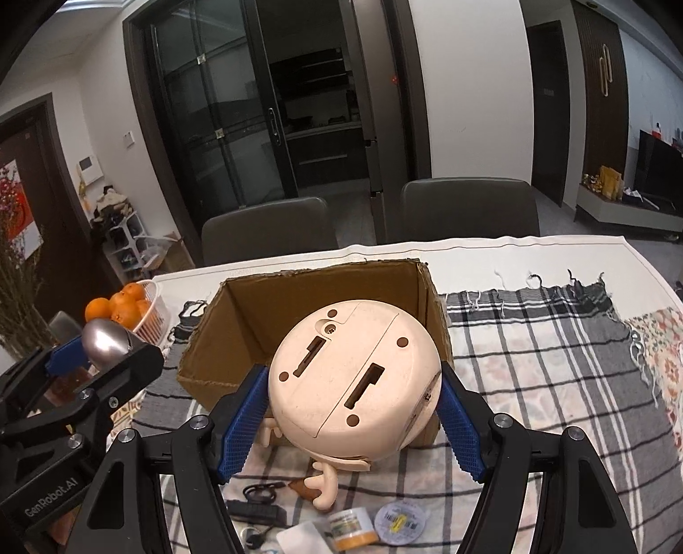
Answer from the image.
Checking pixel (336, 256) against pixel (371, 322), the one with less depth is pixel (371, 322).
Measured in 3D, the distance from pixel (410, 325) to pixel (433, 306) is 14.3 centimetres.
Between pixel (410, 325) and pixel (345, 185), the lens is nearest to pixel (410, 325).
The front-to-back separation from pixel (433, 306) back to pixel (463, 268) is 26.1 centimetres.
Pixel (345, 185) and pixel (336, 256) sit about 283.0 centimetres from each other.
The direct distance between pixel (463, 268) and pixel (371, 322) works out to 45.0 centimetres.
